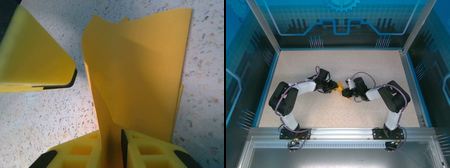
Horizontal alignment with the paper at [140, 63] requires moving which way, left or right?
Answer:
right
Measure how far the paper at [140, 63] sits above or below the gripper's centerline in the wrist view. Give it in millimetres.
Answer:
39 mm up
Would the hand remain short of the paper at [140, 63] following a 19 mm forward move along its axis?
Answer:
yes
